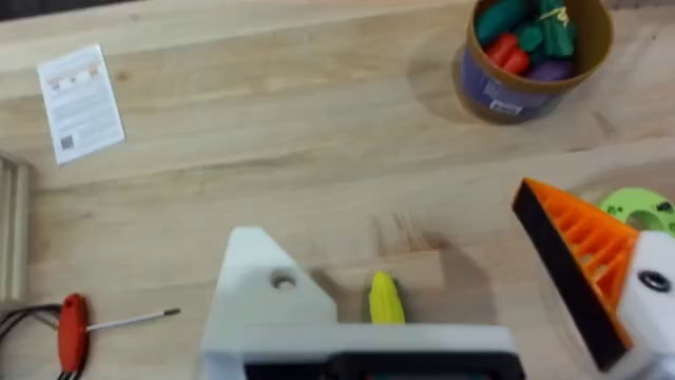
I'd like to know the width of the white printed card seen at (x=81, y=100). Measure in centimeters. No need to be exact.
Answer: 10 cm.
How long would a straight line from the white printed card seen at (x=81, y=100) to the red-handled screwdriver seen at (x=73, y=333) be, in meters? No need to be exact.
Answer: 0.32 m.
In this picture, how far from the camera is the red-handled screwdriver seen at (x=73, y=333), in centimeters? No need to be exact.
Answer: 42 cm.
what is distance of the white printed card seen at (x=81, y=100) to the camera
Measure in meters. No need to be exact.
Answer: 0.55 m.
